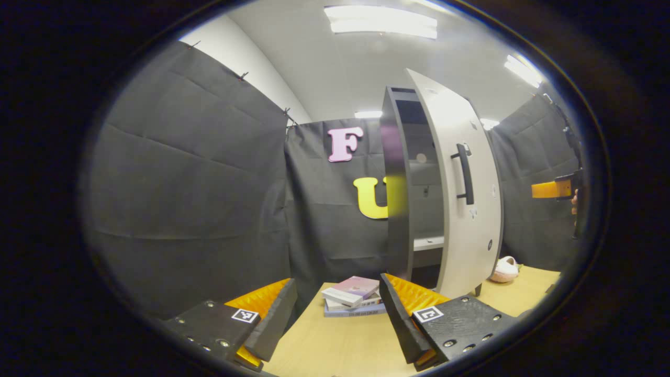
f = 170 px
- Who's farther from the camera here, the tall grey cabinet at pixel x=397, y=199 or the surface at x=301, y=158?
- the surface at x=301, y=158
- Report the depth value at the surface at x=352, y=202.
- 40.7 inches
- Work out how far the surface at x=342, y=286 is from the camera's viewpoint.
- 23.6 inches
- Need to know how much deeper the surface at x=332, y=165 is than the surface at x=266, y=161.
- 6.9 inches
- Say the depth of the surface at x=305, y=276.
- 36.6 inches
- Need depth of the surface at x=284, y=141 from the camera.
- 47.9 inches
